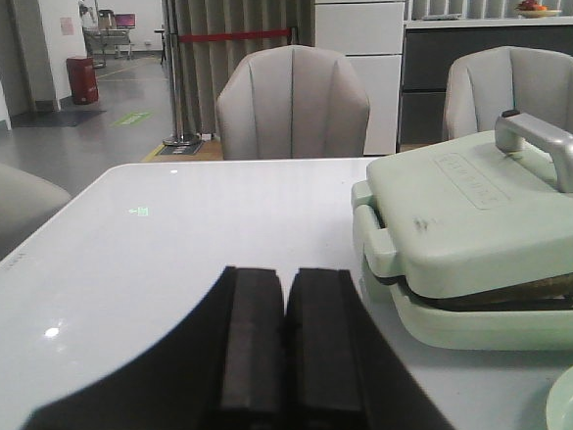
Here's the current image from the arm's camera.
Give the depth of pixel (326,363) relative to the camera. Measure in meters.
0.082 m.
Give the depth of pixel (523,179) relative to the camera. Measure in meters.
0.407 m.
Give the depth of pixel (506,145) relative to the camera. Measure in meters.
0.468 m.
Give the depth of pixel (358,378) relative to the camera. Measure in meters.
0.079 m.
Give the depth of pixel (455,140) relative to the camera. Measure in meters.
0.543 m.
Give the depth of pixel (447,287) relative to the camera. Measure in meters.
0.344 m.
